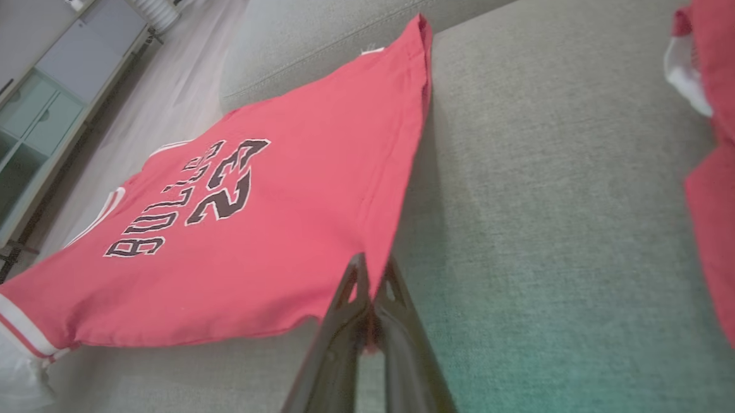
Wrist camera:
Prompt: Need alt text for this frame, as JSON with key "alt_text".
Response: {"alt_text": "Wrist camera view of a gripper at the edge of a red Bulls jersey on a grey sofa, with more red fabric at the right"}

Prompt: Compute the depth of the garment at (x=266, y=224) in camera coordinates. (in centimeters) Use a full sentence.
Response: Looking through the camera, the garment at (x=266, y=224) is about 19.1 cm away.

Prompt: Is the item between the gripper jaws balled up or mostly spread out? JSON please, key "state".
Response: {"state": "mostly spread out"}

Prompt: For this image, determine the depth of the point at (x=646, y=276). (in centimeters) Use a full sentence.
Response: Measured from the camera, the point at (x=646, y=276) is 11.0 cm away.

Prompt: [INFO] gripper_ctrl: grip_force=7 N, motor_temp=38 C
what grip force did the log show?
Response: The log showed a grip force of 7 N.

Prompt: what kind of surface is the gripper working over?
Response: It's working over a grey fabric surface that looks like a sofa.

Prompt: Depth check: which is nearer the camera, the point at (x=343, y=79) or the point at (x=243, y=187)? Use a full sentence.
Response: Between the point at (x=343, y=79) and the point at (x=243, y=187), the one more in the foreground is the point at (x=243, y=187).

